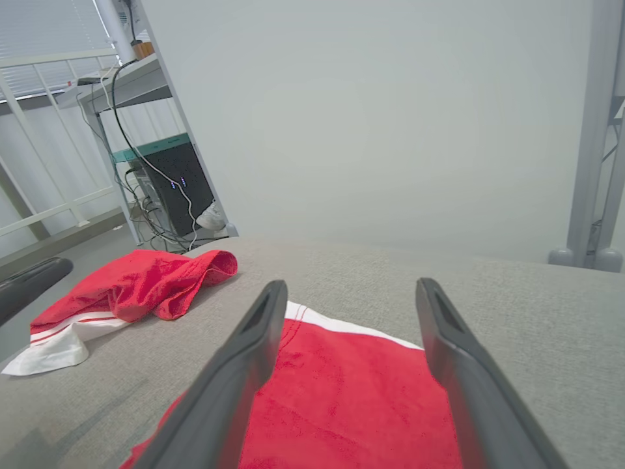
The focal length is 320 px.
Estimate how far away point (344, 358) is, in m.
0.199
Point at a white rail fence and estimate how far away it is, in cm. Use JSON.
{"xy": [33, 60], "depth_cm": 214.0}
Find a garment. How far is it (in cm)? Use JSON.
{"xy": [149, 282], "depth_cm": 39.2}
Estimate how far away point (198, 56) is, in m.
0.803
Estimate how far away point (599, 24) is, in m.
0.414
